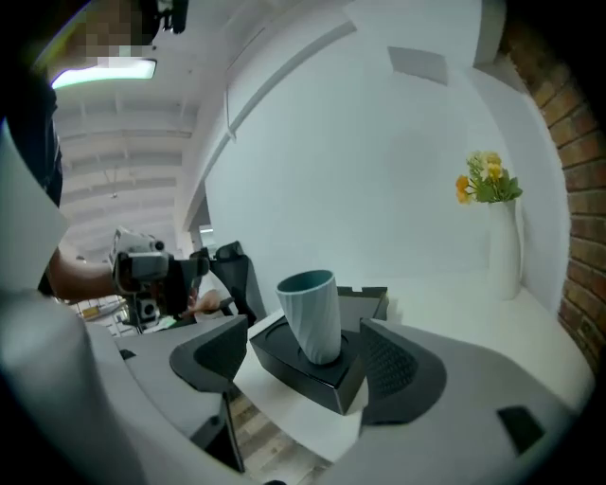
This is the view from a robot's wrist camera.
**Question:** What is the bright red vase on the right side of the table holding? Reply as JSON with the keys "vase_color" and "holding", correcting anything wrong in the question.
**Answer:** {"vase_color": "white, not bright red", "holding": "yellow and orange flowers with green leaves"}

**Question:** camera to pixel [233, 244] distance pls
Measure in cm.
**Answer:** 128.1

**Question:** Report the depth value at pixel [206, 192]. Measure in cm.
**Answer:** 169.5

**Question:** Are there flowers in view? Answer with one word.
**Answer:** Yes

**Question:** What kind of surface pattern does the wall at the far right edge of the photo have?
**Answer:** It has a pattern of brown bricks separated by lines of mortar.

**Question:** What's the distance to the cup located at [311, 312] from the camera position? Measure in cm.
**Answer:** 14.5

**Question:** How far from the box located at [306, 370] is the cup located at [311, 312]? Measure in cm.
**Answer:** 9.9

